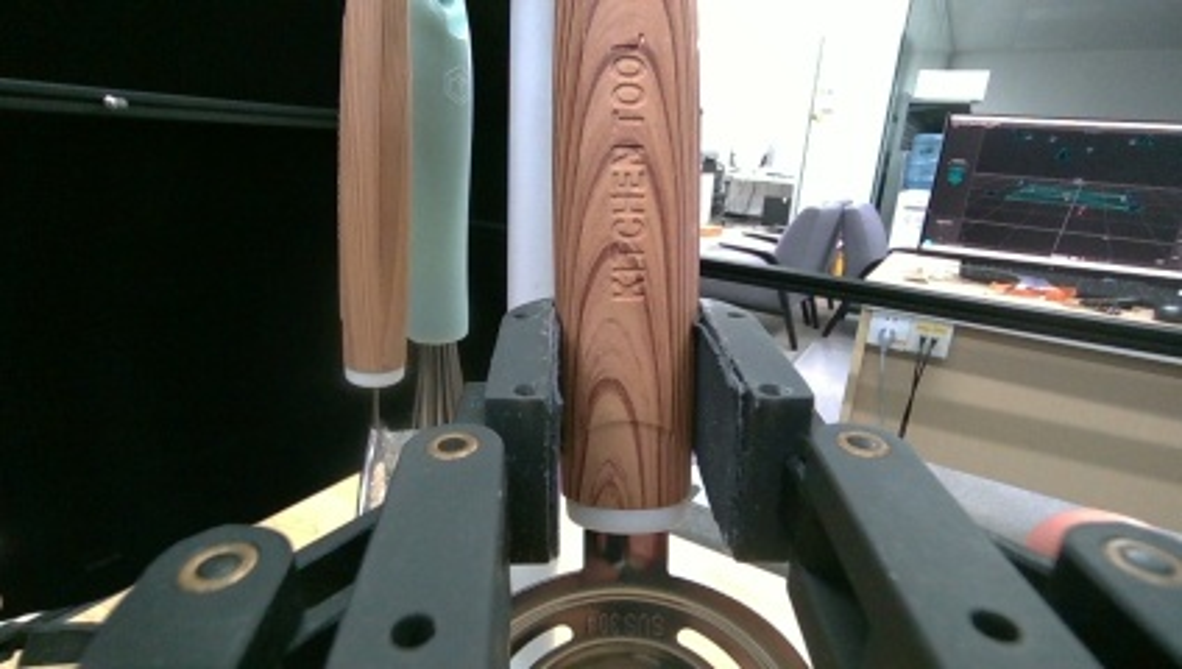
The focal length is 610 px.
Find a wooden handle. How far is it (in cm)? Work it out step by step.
Pixel: (374, 40)
Edges: (341, 193), (408, 193)
Size in the image = 408 - 341 = 67 px
Real size ~ 1.6 cm
Distance = focal length * real size / size in the image = 610 * 1.6 / 67 = 14.6 cm
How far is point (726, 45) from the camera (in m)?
4.53
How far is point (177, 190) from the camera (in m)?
1.03
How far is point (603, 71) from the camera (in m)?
0.09
